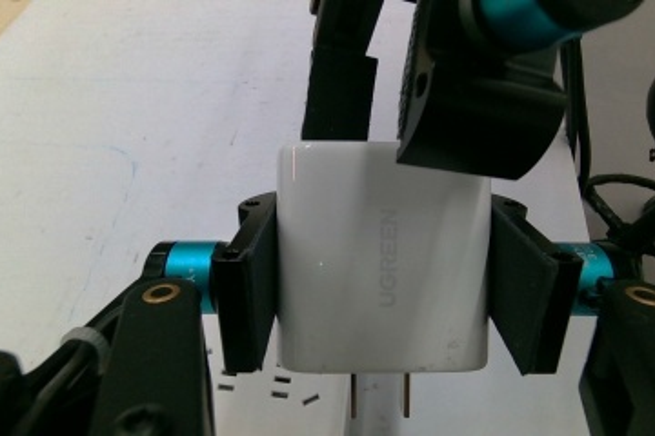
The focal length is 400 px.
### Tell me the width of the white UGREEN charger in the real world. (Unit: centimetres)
4.5 cm.

